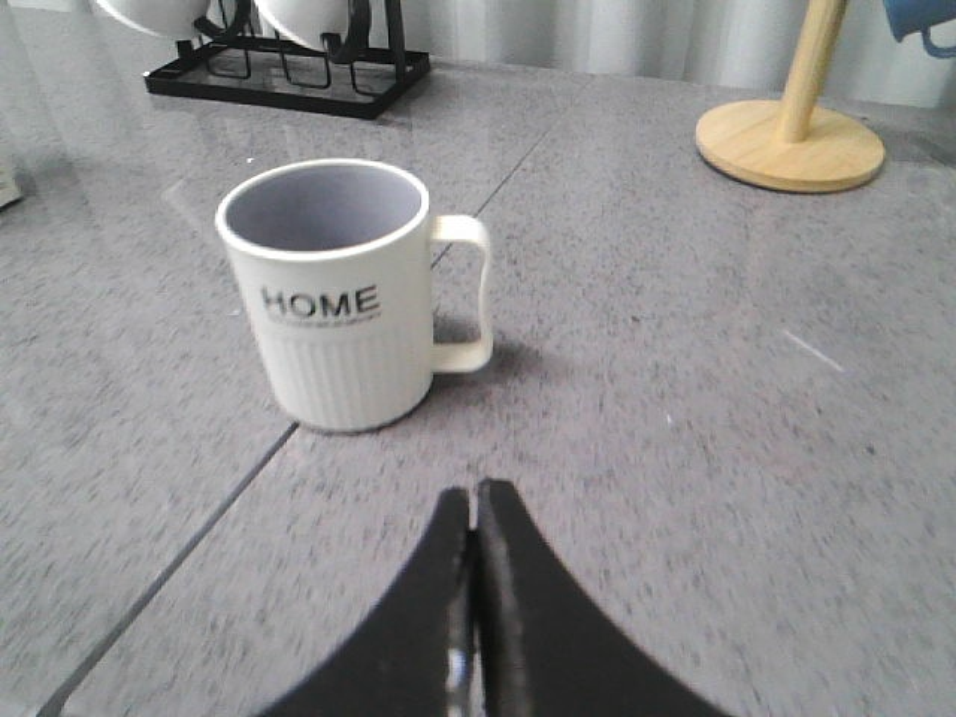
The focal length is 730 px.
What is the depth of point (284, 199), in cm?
31.5
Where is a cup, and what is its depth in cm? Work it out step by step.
Pixel: (326, 238)
Opposite edges: (328, 160), (412, 406)
Apparent span = √((412 − 328)² + (406 − 160)²) = 260 px
True span ≈ 11.4 cm
Depth = focal length × true span / apparent span = 730 × 11.4 / 260 = 32.0 cm
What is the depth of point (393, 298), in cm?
28.6
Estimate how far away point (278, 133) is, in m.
0.588
